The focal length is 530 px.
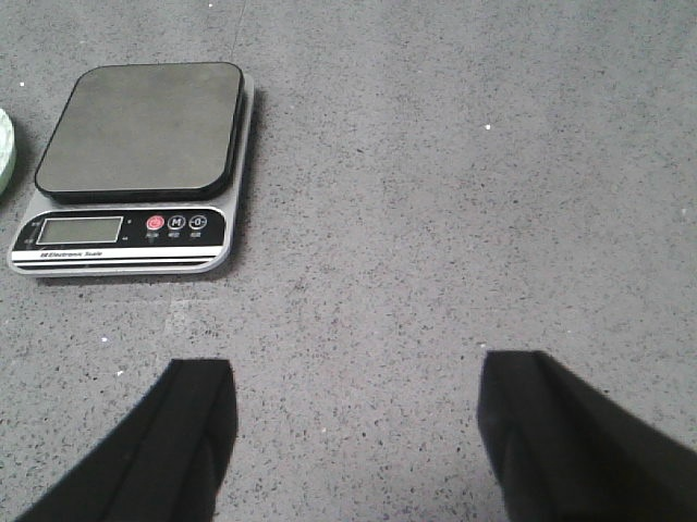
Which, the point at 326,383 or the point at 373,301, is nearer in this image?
the point at 326,383

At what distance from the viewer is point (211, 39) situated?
53.2 cm

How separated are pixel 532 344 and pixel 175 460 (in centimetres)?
28.7

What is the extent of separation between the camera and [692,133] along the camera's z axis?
42.8 centimetres

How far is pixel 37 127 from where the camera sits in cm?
46.2

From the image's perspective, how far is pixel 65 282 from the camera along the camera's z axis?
368 millimetres

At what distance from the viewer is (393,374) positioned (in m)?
0.319

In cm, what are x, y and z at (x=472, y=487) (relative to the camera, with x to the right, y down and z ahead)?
(6.6, 12.5, 28.1)

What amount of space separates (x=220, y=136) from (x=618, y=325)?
11.67 inches

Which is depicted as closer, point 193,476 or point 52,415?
point 193,476

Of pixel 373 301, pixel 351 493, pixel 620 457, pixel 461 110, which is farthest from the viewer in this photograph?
pixel 461 110

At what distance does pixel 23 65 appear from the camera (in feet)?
1.700

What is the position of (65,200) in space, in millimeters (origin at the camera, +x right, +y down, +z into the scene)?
(-194, -33, 375)

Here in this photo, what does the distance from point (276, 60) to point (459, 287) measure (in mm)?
291

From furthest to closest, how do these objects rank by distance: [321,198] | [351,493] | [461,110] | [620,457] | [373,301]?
[461,110], [321,198], [373,301], [351,493], [620,457]

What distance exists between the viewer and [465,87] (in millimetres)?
473

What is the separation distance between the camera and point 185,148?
1.276 ft

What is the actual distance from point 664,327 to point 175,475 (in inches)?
13.24

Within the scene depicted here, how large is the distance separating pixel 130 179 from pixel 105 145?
1.72 inches

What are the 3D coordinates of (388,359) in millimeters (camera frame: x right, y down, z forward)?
(26, 67, 325)

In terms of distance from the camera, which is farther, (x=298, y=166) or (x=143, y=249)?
(x=298, y=166)

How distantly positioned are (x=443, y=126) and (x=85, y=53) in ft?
1.166

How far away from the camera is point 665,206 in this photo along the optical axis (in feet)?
1.266
